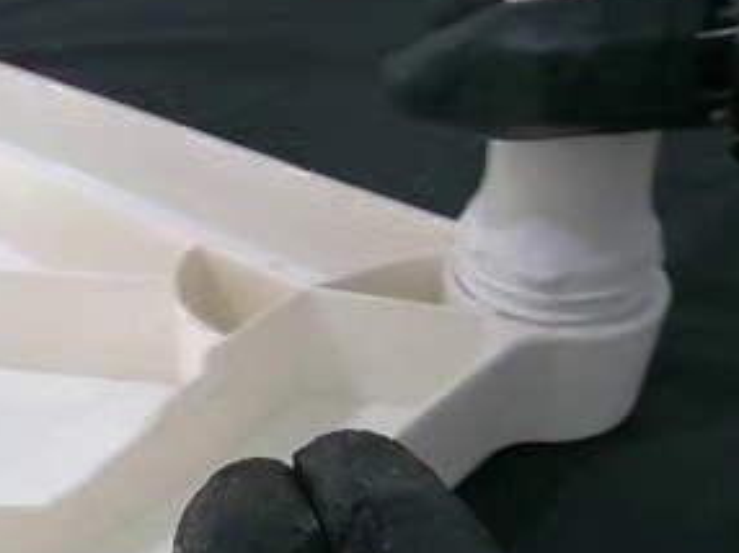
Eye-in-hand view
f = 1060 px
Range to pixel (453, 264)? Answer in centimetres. 27.3 cm
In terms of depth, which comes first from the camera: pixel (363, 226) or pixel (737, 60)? pixel (737, 60)
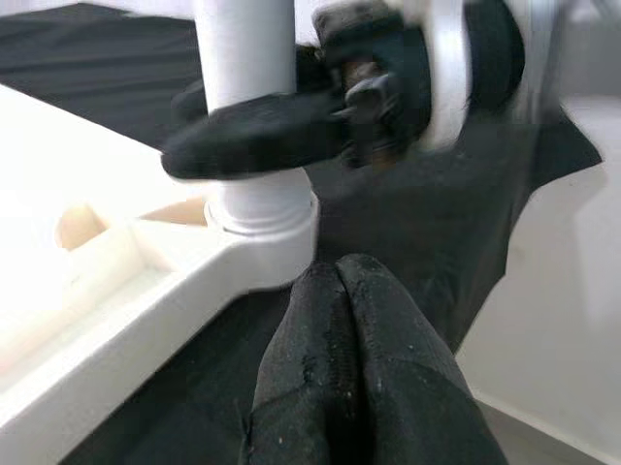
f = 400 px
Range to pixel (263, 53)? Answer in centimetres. 13.9 cm
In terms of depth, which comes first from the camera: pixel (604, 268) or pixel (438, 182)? pixel (438, 182)
